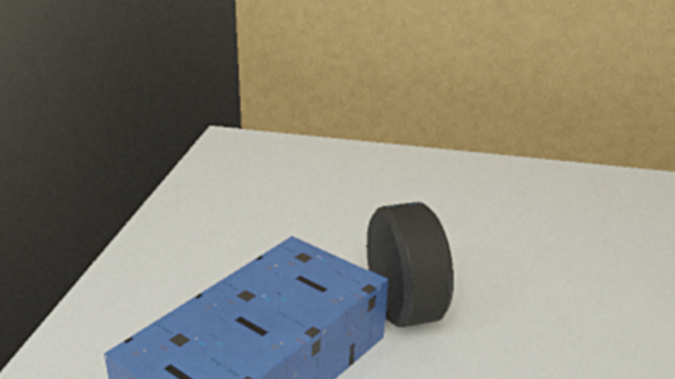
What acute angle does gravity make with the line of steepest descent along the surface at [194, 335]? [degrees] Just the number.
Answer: 90
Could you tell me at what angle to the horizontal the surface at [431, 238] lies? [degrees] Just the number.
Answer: 34
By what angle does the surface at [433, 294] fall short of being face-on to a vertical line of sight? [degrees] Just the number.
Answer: 85
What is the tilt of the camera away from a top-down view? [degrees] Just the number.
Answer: 61
